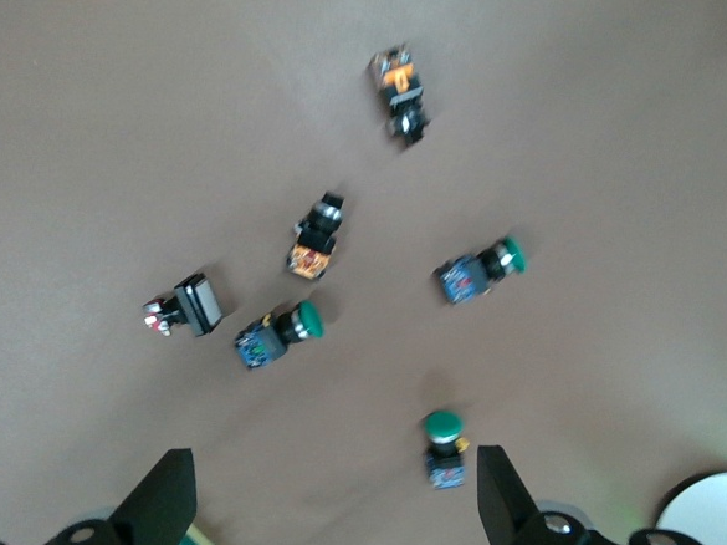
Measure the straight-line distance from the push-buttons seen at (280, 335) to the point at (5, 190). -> 10.5 in
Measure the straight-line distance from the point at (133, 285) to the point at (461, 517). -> 17.2 in
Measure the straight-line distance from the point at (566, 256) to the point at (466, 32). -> 9.1 in
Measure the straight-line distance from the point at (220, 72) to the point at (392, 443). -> 15.7 in
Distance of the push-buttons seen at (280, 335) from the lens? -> 17.6 in
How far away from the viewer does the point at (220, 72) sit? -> 16.0 in
